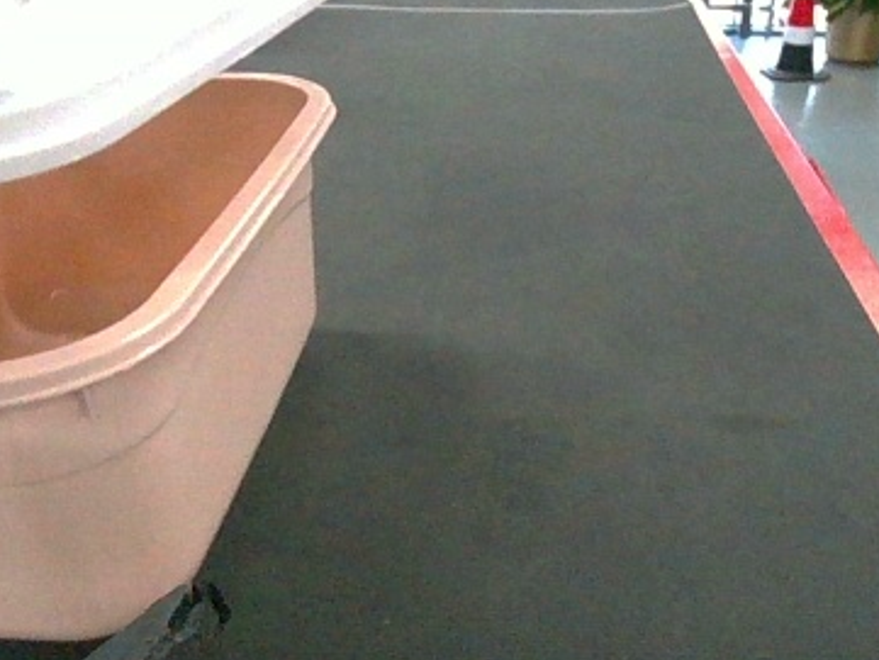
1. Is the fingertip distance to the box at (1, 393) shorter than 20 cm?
no
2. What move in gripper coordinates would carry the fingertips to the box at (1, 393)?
left 16.2 cm, down 7.1 cm, forward 16.5 cm
